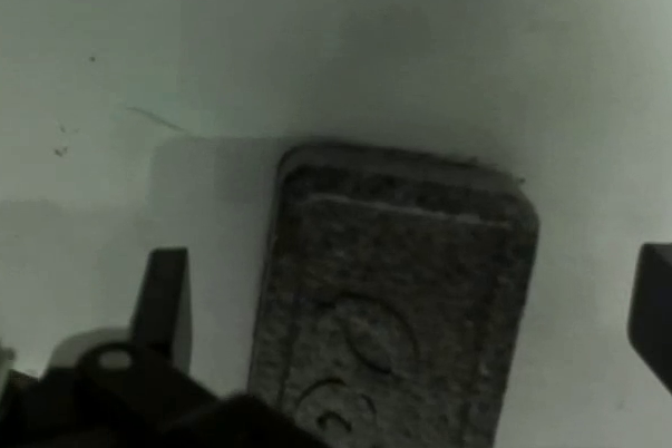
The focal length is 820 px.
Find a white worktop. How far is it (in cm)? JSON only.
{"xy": [2, 90], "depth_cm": 18.8}
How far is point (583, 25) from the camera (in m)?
0.173
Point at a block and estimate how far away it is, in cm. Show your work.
Pixel: (396, 305)
Edges: (260, 286), (519, 325)
Apparent span = sqrt((519 - 260)^2 + (325 - 286)^2) = 262 px
Actual span: about 5.1 cm
Depth = focal length * actual span / apparent span = 820 * 5.1 / 262 = 16.0 cm
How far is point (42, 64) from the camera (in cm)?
18.6
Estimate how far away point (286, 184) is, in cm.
16.0
